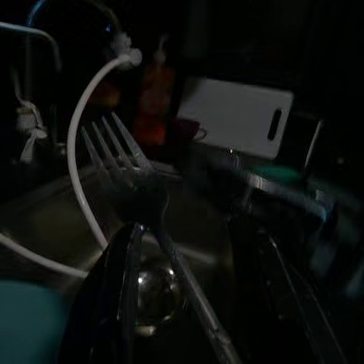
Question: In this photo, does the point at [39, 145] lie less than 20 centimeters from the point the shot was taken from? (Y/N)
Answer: N

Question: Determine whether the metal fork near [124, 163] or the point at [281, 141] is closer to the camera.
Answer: the metal fork near [124, 163]

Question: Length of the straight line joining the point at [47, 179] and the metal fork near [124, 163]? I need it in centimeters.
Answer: 45 centimeters

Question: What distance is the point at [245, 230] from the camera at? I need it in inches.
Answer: 4 inches

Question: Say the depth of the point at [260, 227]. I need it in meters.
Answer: 0.09 meters

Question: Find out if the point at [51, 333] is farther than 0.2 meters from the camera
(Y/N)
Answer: Y

